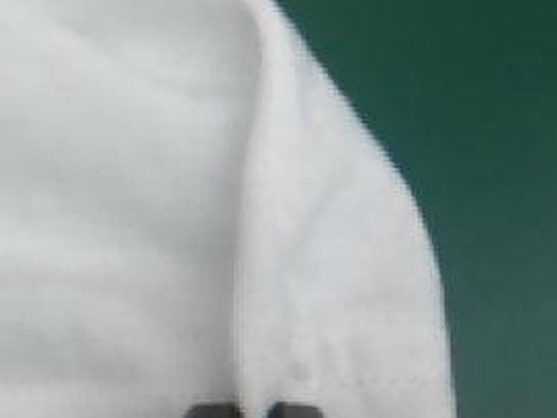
What's the z-distance of the point at column 156, row 181 from the camera? Use cm. 13.7
The point at column 156, row 363 is how far from the camera? Use cm. 13.0
Could you tell me how far apart the point at column 218, row 183 and the point at column 306, row 230 really are? Use cm. 1.4
Tell me how far it is between the point at column 156, row 181 and the point at column 420, row 388. Use cm. 4.4
I'd like to know the distance between the point at column 154, row 25 and the point at column 156, row 363. Use cm. 5.0
Depth reading at the point at column 420, row 388? Use cm. 13.0
What depth would a depth sensor at the camera report for the point at column 3, row 308? Use cm. 13.2
